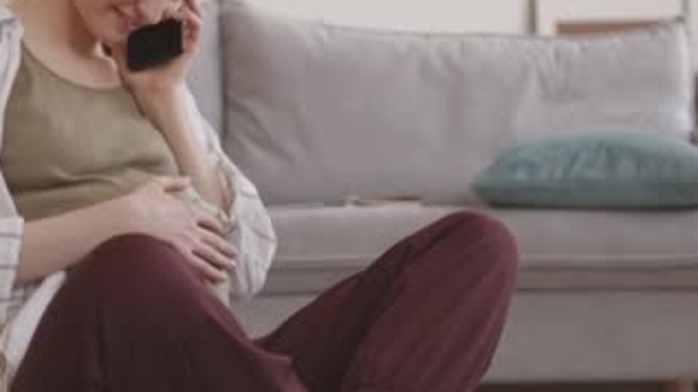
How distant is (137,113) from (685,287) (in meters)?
1.49

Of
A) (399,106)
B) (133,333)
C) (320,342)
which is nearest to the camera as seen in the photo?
(133,333)

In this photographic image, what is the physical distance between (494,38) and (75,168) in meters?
2.17

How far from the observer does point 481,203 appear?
3330 mm

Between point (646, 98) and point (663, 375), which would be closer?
point (663, 375)

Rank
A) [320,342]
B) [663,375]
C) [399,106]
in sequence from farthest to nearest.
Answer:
1. [399,106]
2. [663,375]
3. [320,342]

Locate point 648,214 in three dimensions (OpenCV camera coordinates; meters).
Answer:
(0.51, 0.03, 2.91)

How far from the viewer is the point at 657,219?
290 centimetres

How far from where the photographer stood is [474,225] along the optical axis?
1.56m

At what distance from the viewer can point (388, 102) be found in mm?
3513

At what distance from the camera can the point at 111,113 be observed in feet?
5.24

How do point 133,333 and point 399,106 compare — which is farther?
point 399,106

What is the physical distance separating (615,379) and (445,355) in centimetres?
148

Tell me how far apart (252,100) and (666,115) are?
2.83 ft

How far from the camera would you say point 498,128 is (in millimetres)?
3504

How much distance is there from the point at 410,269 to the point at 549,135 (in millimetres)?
1704

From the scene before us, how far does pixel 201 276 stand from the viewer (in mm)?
1506

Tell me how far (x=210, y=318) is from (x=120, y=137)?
28 centimetres

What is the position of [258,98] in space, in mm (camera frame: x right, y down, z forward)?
(-189, -205, 3543)

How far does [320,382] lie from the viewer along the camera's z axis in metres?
1.60

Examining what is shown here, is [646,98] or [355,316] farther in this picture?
[646,98]

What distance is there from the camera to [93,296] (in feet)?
4.46

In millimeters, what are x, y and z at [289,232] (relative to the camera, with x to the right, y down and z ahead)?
(-102, 62, 2901)
